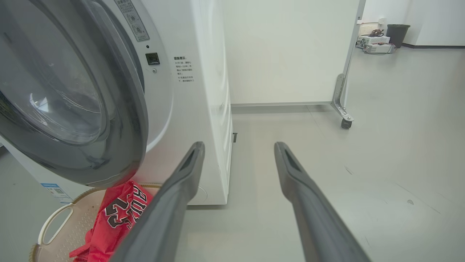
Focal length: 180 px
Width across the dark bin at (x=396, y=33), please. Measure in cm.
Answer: Around 21.9 centimeters, I'd say.
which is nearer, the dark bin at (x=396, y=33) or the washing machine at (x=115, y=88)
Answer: The washing machine, it seems.
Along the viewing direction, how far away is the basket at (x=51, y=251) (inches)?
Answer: It's roughly 14.5 inches from the lens.
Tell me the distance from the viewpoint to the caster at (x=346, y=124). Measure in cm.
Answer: Somewhere near 87.2 centimeters.
